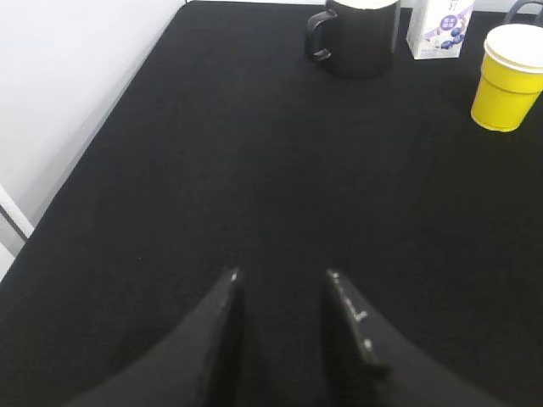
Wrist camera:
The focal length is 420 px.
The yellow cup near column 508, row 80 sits 38.4 cm from the camera.
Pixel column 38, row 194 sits 42.1 cm from the camera.
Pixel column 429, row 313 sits 29.8 cm from the camera.
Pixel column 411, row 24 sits 53.0 cm from the camera.
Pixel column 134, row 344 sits 28.9 cm from the camera.
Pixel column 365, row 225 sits 35.1 cm from the camera.
